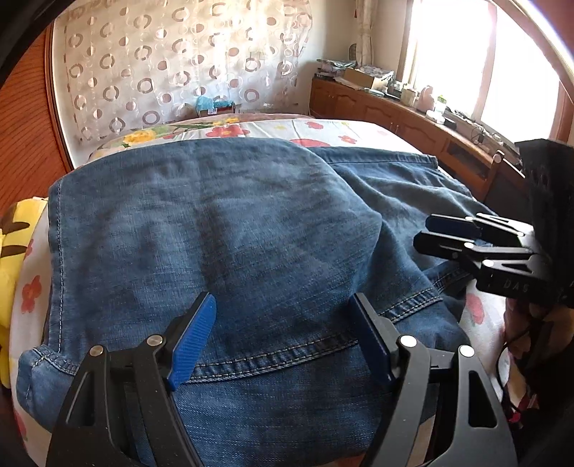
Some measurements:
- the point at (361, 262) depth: 4.9 in.
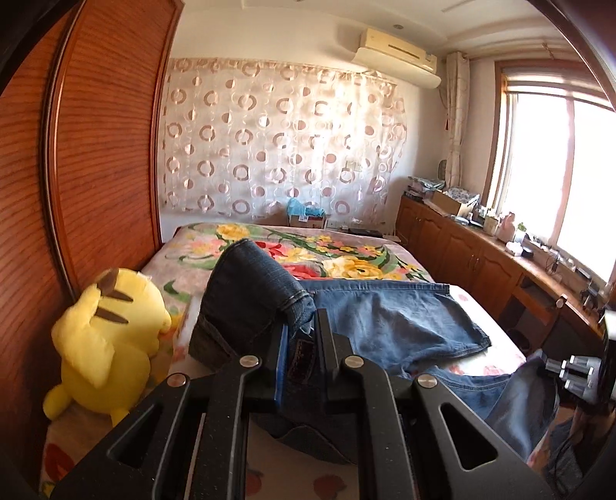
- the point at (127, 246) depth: 31.1 in.
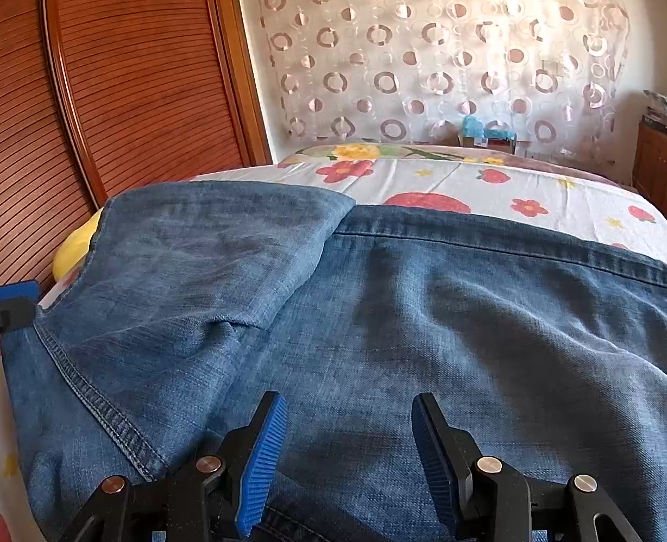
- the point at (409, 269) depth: 9.3 in.
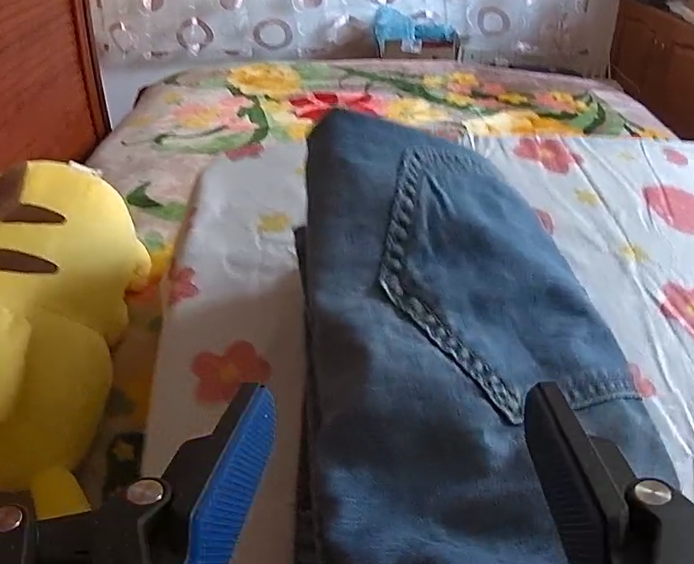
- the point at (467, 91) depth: 48.8 in.
